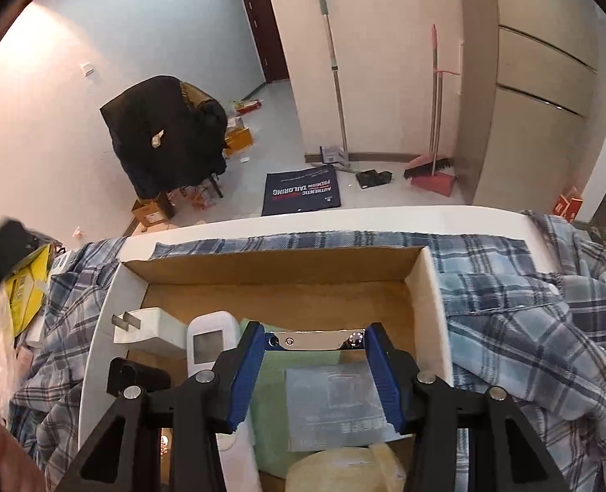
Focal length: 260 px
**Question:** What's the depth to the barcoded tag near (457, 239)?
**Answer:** I don't see any barcoded tag in this image.

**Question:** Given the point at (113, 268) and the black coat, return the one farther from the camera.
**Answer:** That would be the black coat.

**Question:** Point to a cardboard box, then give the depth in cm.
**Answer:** (428, 301), 12.2 cm

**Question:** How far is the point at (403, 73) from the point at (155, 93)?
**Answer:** 122.3 cm or so.

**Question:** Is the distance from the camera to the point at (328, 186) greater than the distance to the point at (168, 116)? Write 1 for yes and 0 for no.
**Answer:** 1

